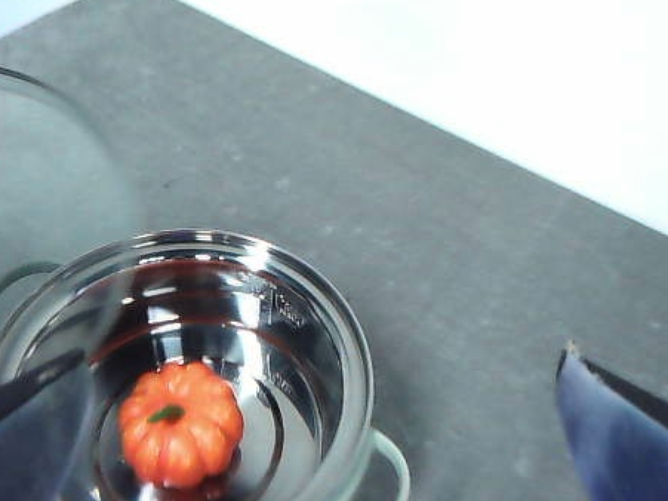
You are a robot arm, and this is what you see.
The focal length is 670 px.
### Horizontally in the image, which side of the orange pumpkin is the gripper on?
right

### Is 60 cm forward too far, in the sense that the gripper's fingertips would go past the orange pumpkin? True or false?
true

